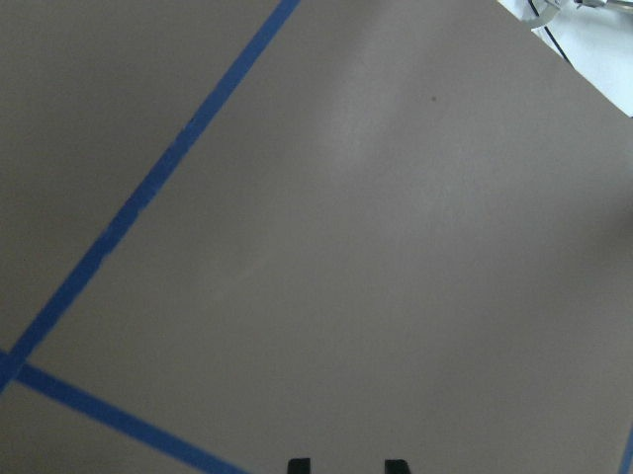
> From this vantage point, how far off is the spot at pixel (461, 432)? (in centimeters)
30.0 cm or so.
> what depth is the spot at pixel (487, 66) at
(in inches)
Looks like 14.0 in.
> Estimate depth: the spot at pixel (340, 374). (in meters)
Roughly 0.278 m.
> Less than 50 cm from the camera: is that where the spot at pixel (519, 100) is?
Yes.
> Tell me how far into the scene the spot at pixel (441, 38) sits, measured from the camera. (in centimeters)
I'd estimate 34.4 cm.
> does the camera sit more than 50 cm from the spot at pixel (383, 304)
No.
